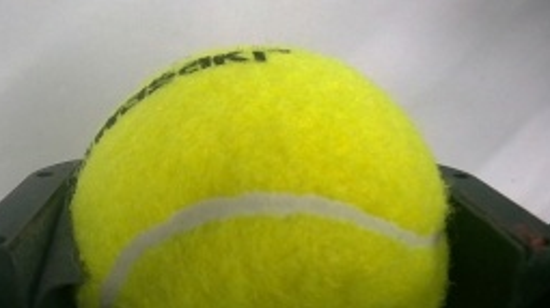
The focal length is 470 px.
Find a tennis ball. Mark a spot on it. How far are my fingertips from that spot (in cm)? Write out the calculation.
Where the fingertips would meet: at (247, 201), depth ≈ 10.8 cm
Tennis ball: at (259, 199), depth ≈ 5.5 cm
Forward = object depth - fingertip depth = 5.5 - 10.8 = -5.3 cm
Right of the fingertips ≈ -0.1 cm
Down from the fingertips ≈ 0.2 cm
Straight-line distance = √(forward² + right² + down²) = √((-5.3)² + (-0.1)² + 0.2²) = 5.3 cm
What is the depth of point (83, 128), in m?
0.14
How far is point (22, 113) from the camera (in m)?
0.14
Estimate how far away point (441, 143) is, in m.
0.18
